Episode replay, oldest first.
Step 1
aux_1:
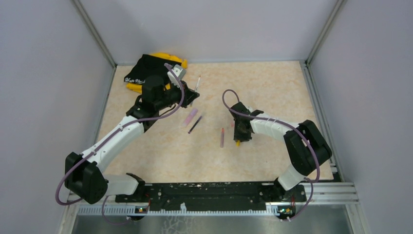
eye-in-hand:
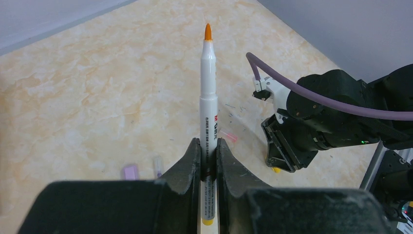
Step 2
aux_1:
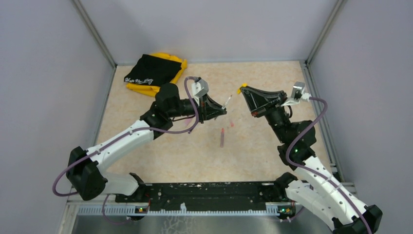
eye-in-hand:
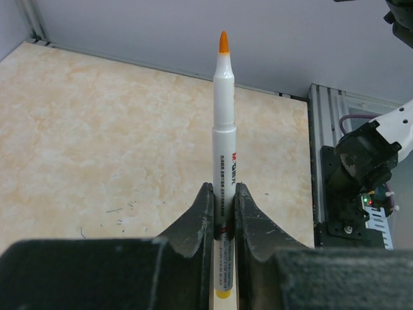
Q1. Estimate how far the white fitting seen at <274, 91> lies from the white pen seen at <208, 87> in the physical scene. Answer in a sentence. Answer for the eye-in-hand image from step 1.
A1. The estimated distance from the white fitting seen at <274, 91> to the white pen seen at <208, 87> is 10 inches.

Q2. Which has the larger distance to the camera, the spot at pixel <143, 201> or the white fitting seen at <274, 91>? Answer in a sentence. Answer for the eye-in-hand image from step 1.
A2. Between the spot at pixel <143, 201> and the white fitting seen at <274, 91>, the more distant from the lens is the white fitting seen at <274, 91>.

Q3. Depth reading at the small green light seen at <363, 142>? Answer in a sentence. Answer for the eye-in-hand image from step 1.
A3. The small green light seen at <363, 142> appears at a camera distance of 10 inches.

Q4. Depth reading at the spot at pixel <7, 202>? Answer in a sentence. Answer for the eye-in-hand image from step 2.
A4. From the lens, the spot at pixel <7, 202> is about 18 inches away.

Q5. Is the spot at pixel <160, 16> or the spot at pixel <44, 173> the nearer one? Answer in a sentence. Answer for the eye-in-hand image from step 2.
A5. Comparing the spot at pixel <160, 16> with the spot at pixel <44, 173>, the nearer to the camera is the spot at pixel <44, 173>.

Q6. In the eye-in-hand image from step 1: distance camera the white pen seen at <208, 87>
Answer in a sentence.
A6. Measured from the camera, the white pen seen at <208, 87> is 4 inches away.

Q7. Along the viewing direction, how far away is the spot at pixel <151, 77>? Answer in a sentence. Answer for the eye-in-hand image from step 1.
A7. Looking through the camera, the spot at pixel <151, 77> is about 18 inches away.

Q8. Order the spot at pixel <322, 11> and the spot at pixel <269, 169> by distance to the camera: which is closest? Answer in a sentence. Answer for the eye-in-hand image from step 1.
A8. Comparing how far the spot at pixel <322, 11> and the spot at pixel <269, 169> are from the camera, the nearer is the spot at pixel <269, 169>.

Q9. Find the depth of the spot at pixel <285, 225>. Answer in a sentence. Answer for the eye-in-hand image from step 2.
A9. The spot at pixel <285, 225> appears at a camera distance of 18 inches.

